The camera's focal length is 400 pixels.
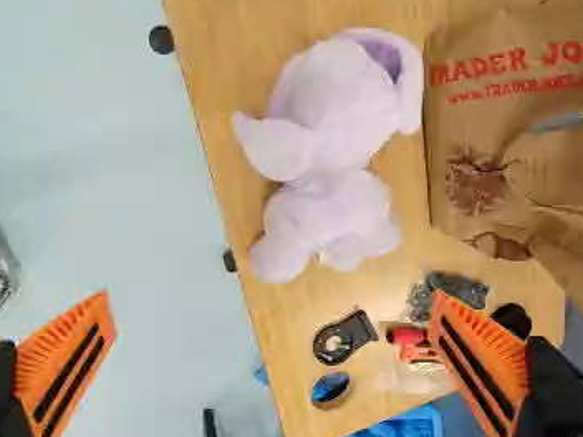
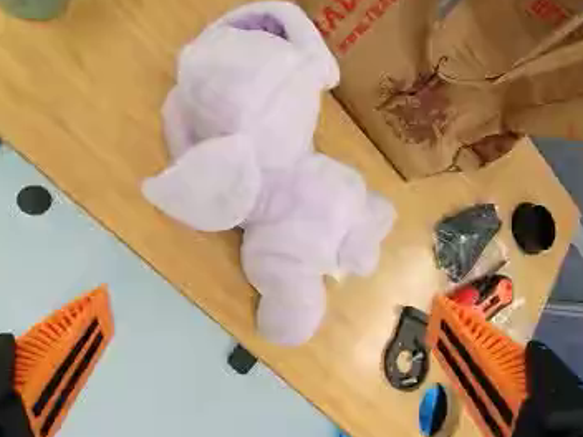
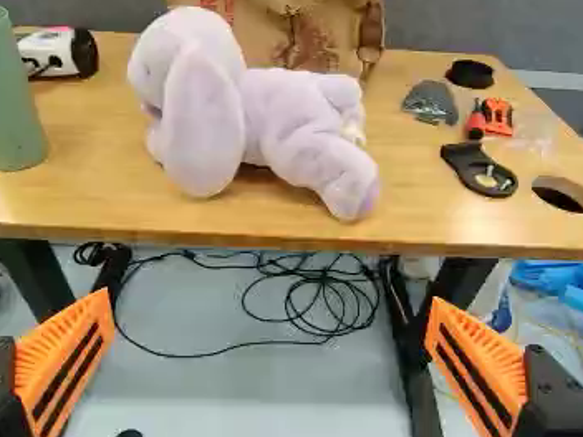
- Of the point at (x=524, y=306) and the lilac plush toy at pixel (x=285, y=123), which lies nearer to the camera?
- the lilac plush toy at pixel (x=285, y=123)
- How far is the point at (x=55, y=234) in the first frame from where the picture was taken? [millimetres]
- Approximately 1066 mm.
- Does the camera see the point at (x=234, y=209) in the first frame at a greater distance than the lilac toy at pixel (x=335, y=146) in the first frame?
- yes
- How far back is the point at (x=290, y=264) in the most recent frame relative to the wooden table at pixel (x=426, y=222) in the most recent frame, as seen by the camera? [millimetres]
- About 765 mm.
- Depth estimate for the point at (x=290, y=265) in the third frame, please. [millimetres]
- I'd estimate 1213 mm.
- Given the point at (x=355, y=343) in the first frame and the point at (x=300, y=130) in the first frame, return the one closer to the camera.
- The point at (x=300, y=130) in the first frame is nearer the lens.
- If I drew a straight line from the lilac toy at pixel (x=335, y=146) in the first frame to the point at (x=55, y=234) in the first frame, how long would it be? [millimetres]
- 980 mm
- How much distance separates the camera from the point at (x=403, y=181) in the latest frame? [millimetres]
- 515 mm, roughly.
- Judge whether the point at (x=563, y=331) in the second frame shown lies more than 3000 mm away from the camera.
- no
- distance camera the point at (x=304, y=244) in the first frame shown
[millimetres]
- Approximately 484 mm.
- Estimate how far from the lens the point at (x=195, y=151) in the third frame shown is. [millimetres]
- The point at (x=195, y=151) in the third frame shown sits about 398 mm away.
